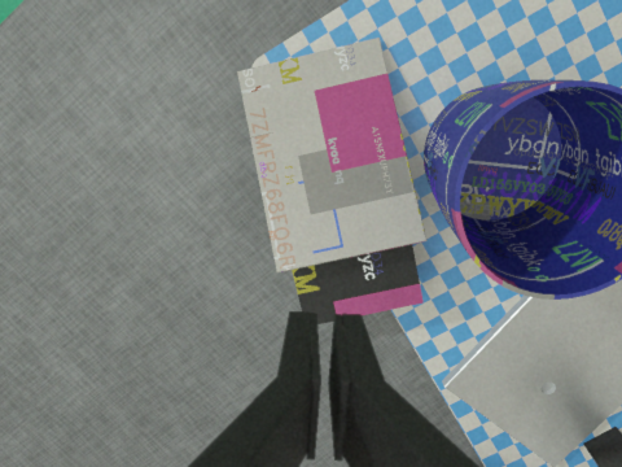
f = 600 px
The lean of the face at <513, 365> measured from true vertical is 90°.
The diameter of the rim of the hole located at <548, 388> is 1 centimeter.
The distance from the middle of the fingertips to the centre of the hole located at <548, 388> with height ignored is 22 centimeters.
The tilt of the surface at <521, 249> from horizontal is 86°.
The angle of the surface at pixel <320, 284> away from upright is 90°.
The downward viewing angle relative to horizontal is 74°.
